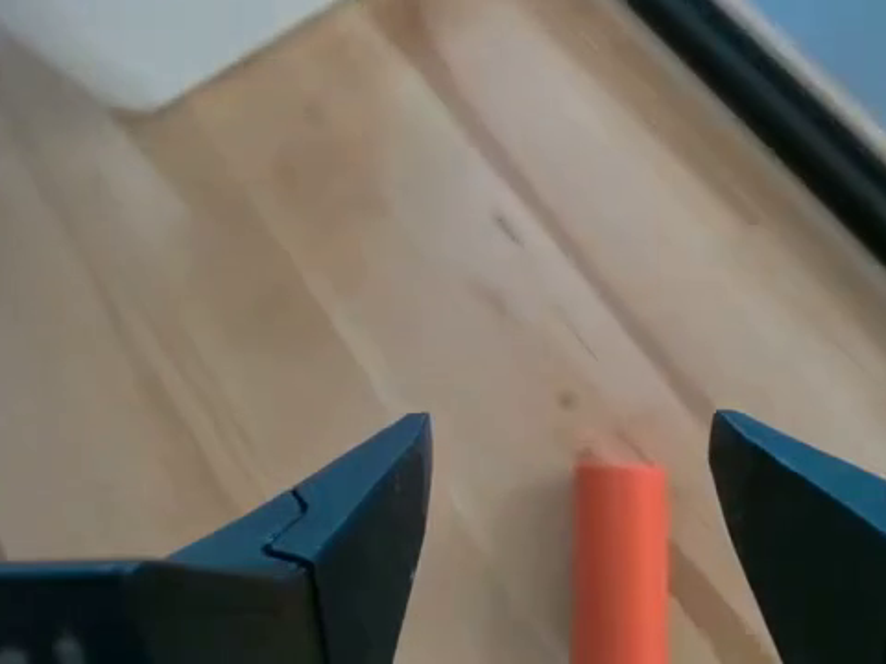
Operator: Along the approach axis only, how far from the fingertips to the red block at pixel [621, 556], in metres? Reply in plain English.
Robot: For the fingertips to be even with the red block at pixel [621, 556], the arm must advance 0.050 m.
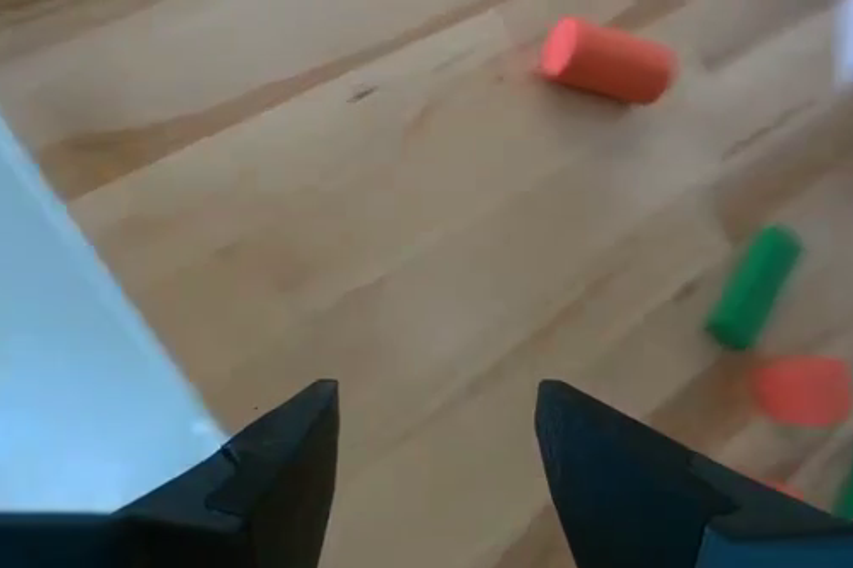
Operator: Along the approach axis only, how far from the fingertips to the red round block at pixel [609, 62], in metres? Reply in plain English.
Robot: For the fingertips to be even with the red round block at pixel [609, 62], the arm must advance 0.205 m.
